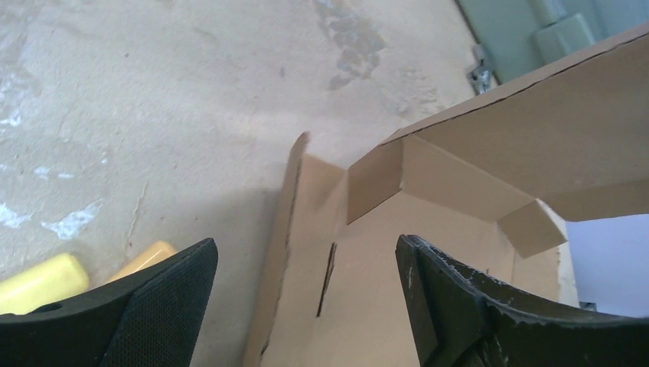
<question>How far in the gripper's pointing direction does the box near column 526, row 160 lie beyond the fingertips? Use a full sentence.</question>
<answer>The gripper's remaining advance to be level with the box is 12.3 cm.</answer>
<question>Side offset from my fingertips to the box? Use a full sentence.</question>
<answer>The lateral offset of the box from the gripper fingertips is 17.8 cm right.</answer>
